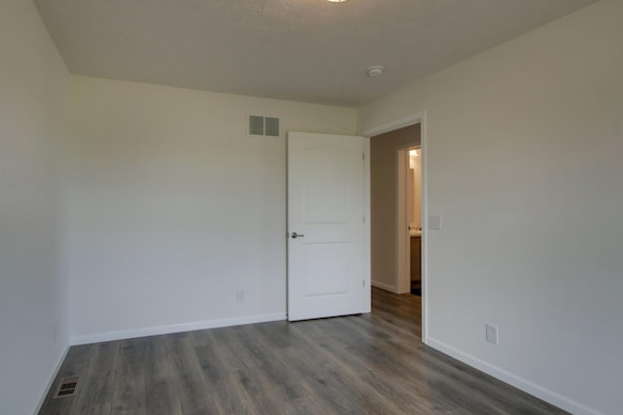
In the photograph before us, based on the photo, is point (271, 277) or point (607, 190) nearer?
point (607, 190)

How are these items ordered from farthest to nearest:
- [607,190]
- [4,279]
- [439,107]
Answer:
[439,107] > [607,190] > [4,279]

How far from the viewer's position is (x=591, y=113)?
2083 millimetres

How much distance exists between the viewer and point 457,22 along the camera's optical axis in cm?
228

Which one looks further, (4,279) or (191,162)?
(191,162)

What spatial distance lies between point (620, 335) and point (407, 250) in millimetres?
3168

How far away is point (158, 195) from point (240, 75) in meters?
1.38

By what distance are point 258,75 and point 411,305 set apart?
3269 millimetres

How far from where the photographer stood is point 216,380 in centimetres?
248

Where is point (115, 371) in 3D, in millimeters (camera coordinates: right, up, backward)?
(-1490, -1246, -2577)

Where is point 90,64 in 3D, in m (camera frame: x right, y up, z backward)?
(-1.84, 1.19, -2.84)

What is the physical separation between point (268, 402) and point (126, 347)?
5.25 ft

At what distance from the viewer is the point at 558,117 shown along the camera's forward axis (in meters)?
2.24

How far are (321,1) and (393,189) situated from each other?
11.3ft

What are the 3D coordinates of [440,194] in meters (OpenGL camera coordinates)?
(1.12, 0.12, -3.07)

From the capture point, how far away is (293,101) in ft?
12.9

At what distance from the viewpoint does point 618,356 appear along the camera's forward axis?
196 centimetres

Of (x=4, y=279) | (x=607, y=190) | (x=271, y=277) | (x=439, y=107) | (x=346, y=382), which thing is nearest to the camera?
(x=4, y=279)

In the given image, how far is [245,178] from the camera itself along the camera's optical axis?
3709 millimetres

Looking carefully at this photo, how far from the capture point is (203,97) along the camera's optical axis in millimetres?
3527

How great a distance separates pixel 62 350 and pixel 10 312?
4.55ft

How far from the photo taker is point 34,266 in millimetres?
2010
